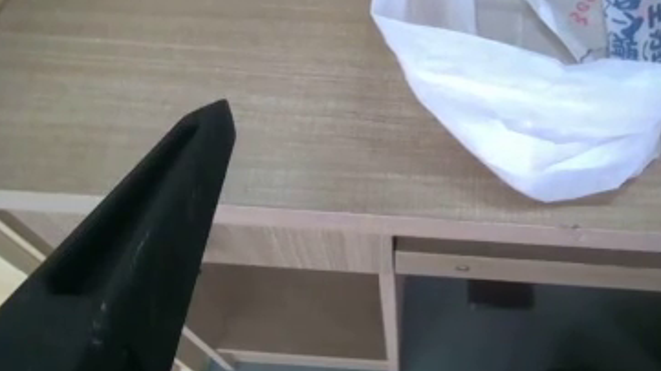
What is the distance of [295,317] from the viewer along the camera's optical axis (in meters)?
0.94

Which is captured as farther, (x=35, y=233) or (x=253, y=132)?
(x=35, y=233)

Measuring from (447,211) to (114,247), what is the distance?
11.57 inches

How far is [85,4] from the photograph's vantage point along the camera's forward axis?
0.49 metres

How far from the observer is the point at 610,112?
0.33 meters

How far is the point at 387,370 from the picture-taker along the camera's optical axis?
0.95 meters

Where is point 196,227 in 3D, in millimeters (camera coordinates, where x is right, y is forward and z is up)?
(-24, 115, -8)

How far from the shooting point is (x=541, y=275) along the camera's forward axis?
0.48 metres

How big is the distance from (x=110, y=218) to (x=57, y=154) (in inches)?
13.79

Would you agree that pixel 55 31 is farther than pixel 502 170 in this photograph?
Yes

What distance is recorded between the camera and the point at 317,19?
461mm

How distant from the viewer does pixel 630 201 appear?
0.37 m

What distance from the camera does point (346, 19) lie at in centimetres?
46.0

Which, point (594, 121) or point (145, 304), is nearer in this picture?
point (145, 304)

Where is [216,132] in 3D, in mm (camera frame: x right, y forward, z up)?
(-22, 125, 11)

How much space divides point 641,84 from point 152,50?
33.4cm

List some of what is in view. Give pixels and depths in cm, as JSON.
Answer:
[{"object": "bag", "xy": [557, 21], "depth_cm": 43.3}]
